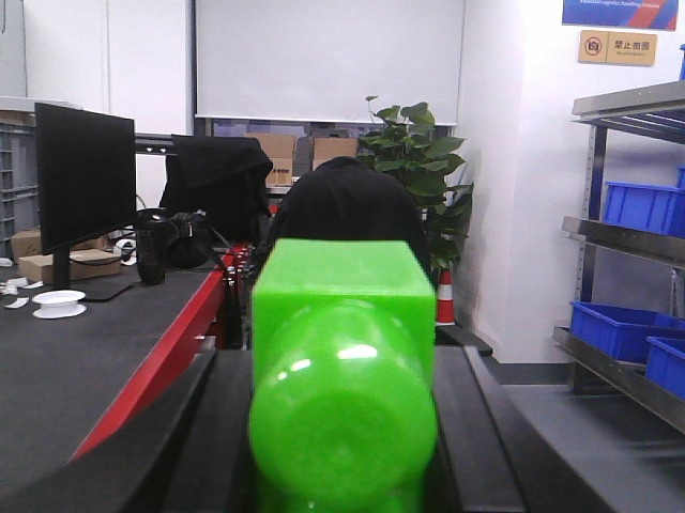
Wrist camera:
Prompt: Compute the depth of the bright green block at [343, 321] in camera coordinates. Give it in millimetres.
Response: 83 mm

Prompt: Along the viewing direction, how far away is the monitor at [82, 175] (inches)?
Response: 59.8 in

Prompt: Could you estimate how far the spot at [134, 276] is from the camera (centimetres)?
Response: 161.7 cm

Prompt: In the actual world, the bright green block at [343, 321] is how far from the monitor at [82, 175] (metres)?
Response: 1.603 m

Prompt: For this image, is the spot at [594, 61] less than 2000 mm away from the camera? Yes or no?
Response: no

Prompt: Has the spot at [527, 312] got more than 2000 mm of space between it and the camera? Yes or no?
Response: yes

